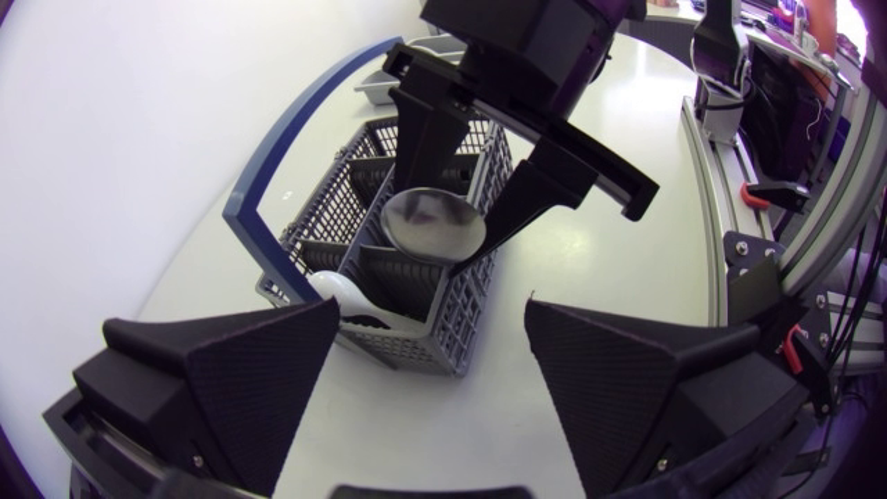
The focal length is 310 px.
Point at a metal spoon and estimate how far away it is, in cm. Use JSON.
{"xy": [433, 222], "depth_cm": 13.0}
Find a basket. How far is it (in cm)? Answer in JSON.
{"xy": [395, 279], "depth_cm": 22.9}
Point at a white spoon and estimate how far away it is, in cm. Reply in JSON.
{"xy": [334, 286], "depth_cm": 19.0}
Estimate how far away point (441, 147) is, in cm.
15.7
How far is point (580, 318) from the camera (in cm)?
7.0
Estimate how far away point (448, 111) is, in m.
0.148
